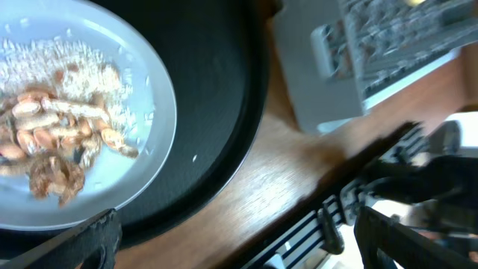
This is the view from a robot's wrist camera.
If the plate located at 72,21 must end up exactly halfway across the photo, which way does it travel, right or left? Right
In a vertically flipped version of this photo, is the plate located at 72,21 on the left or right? Left
